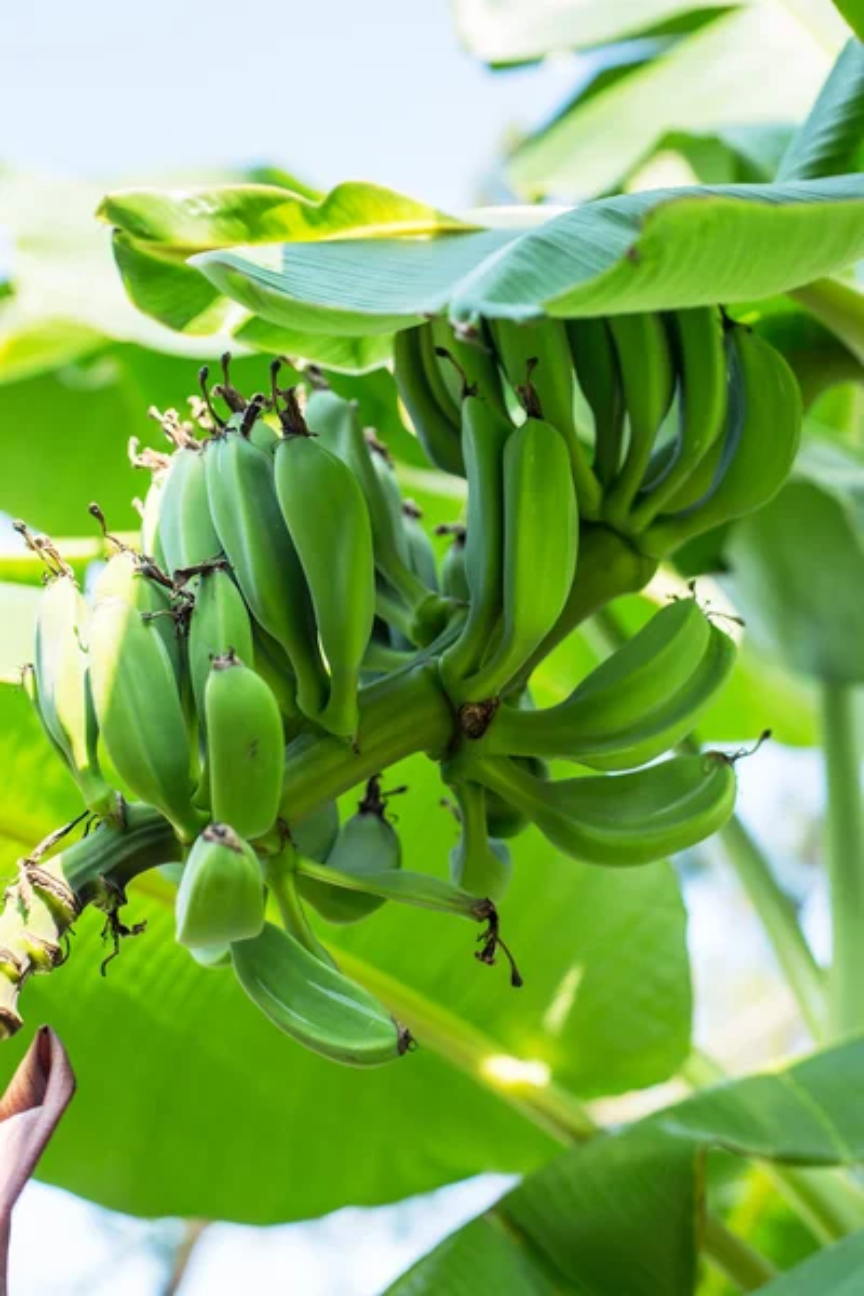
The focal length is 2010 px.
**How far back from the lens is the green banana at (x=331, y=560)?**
~0.813m

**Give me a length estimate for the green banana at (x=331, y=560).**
~0.140m

